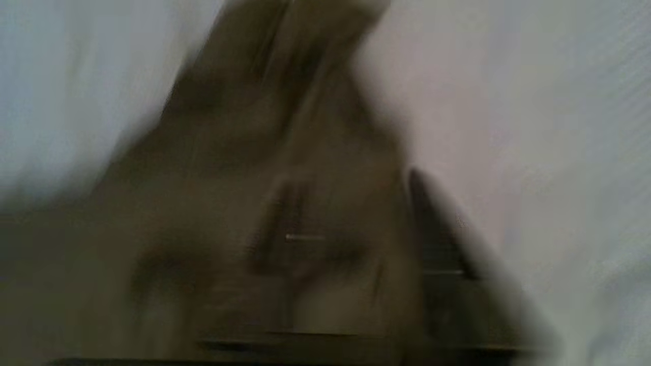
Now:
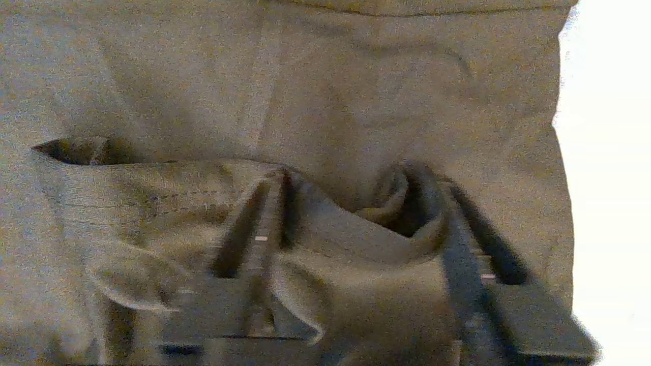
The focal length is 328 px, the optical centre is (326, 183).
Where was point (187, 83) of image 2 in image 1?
[210, 235]
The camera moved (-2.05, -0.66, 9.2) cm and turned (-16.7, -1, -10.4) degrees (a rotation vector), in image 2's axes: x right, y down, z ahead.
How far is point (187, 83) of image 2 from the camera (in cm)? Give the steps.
In image 1: (210, 235)
Lens distortion: small
Corrected for the turn = (210, 235) rotated by (16.7, 1, 10.4) degrees = (217, 118)
Shift in y = 118 - 83 = 35 px
Pixels from centre = 118 - 183 = -65 px
Depth = (focal length × move down - pixels from centre × move ahead) / shift = (328 × (-0.66) - (-65) × 9.2) / 35 = (-216.48 - (-598)) / 35 = 381.52 / 35 = 10.9 cm
